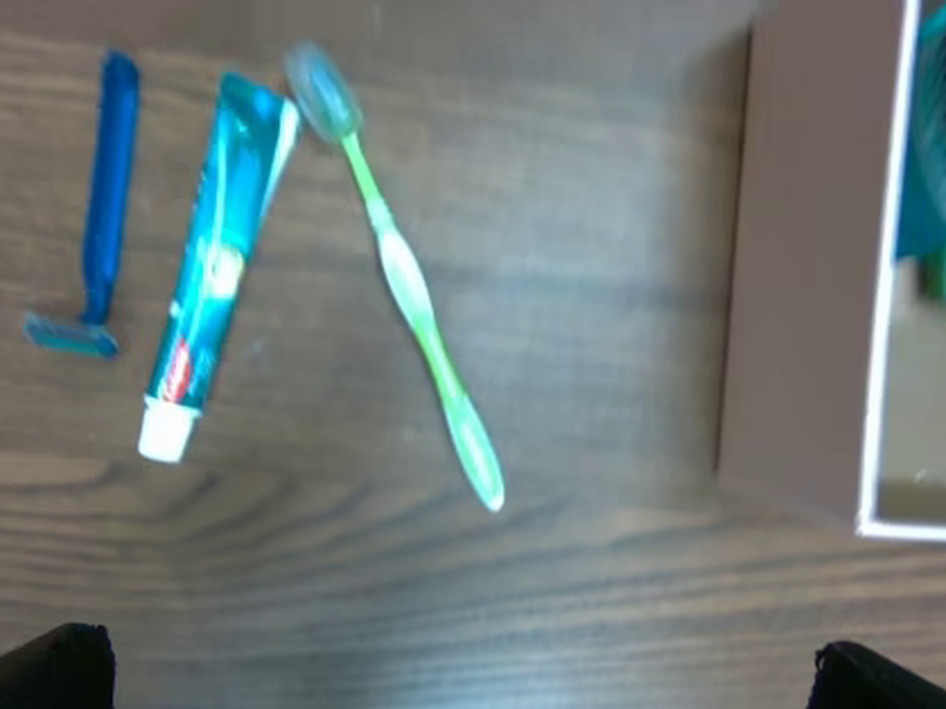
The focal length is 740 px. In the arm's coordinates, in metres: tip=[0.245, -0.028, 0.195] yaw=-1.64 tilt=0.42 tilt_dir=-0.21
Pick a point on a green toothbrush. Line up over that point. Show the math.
Green toothbrush: at (328, 102)
Where the gripper would land: (424, 473)
Error right in the image ≈ -0.037 m
Error up in the image ≈ 0.140 m
Image right, in the arm's axes = (cos(yaw), sin(yaw)) = (cos(-1.64), sin(-1.64)) = (-0.069, -0.998)
Image up, in the arm's axes = (-sin(yaw), cos(yaw)) = (0.998, -0.069)
Move = error right · image right + error up · image up = -0.037 · (-0.069, -0.998) + 0.140 · (0.998, -0.069) = (0.142, 0.027) m
New position = tip + move = (0.245, -0.028) + (0.142, 0.027) = (0.387, -0.001) m
Length of the move = √(0.142² + 0.027²) = 0.145 m
Lined up before the move (within 0.02 m)? 0.145 ≥ 0.02, so no
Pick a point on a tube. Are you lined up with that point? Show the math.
Tube: at (258, 120)
Where the gripper would land: (424, 473)
Error right in the image ≈ -0.062 m
Error up in the image ≈ 0.134 m
Image right, in the arm's axes = (cos(yaw), sin(yaw)) = (cos(-1.64), sin(-1.64)) = (-0.069, -0.998)
Image up, in the arm's axes = (-sin(yaw), cos(yaw)) = (0.998, -0.069)
Move = error right · image right + error up · image up = -0.062 · (-0.069, -0.998) + 0.134 · (0.998, -0.069) = (0.138, 0.053) m
New position = tip + move = (0.245, -0.028) + (0.138, 0.053) = (0.383, 0.025) m
Length of the move = √(0.138² + 0.053²) = 0.148 m
Lined up (within 0.02 m)? 0.148 ≥ 0.02, so no
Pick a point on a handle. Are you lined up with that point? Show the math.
Handle: at (123, 77)
Where the gripper would land: (424, 473)
Error right in the image ≈ -0.115 m
Error up in the image ≈ 0.150 m
Image right, in the arm's axes = (cos(yaw), sin(yaw)) = (cos(-1.64), sin(-1.64)) = (-0.069, -0.998)
Image up, in the arm's axes = (-sin(yaw), cos(yaw)) = (0.998, -0.069)
Move = error right · image right + error up · image up = -0.115 · (-0.069, -0.998) + 0.150 · (0.998, -0.069) = (0.158, 0.104) m
New position = tip + move = (0.245, -0.028) + (0.158, 0.104) = (0.403, 0.076) m
Length of the move = √(0.158² + 0.104²) = 0.189 m
Lined up (within 0.02 m)? 0.189 ≥ 0.02, so no
